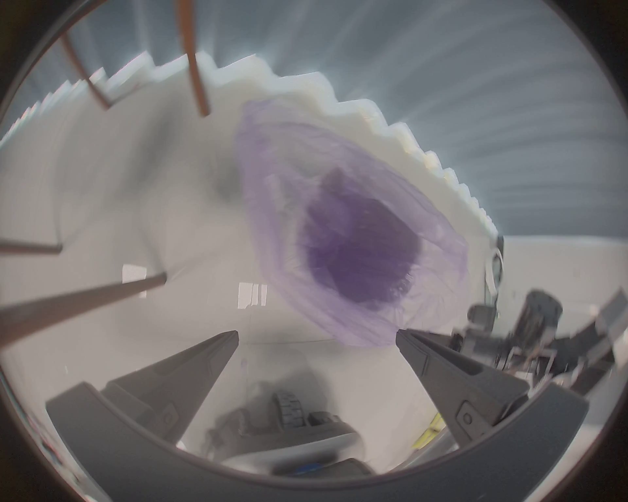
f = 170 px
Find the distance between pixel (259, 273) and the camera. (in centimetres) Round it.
39
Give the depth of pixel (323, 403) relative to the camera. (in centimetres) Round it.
48
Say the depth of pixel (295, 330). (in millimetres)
426
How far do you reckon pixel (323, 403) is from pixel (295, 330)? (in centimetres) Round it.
35
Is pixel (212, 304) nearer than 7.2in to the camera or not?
no
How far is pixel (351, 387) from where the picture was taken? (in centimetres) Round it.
53
